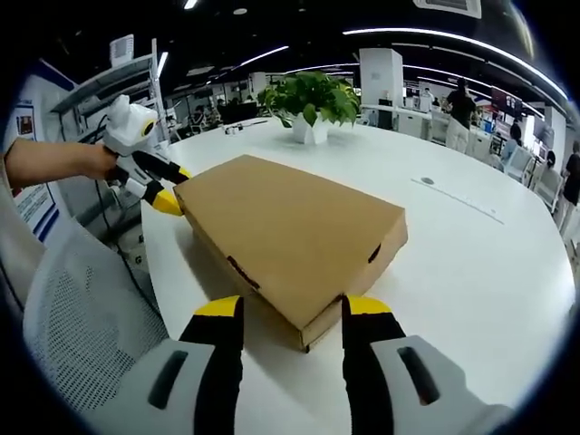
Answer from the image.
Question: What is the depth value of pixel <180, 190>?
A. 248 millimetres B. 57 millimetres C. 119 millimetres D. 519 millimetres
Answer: A

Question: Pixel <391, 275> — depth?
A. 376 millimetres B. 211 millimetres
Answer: B

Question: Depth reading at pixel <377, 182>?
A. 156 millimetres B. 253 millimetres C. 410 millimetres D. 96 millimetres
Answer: C

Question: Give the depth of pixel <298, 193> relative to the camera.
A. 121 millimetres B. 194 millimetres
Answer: B

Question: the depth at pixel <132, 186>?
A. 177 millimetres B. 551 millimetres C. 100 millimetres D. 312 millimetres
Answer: A

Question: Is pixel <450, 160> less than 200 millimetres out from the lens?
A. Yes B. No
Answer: B

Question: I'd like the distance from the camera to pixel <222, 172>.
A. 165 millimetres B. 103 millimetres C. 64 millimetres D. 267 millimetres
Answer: D

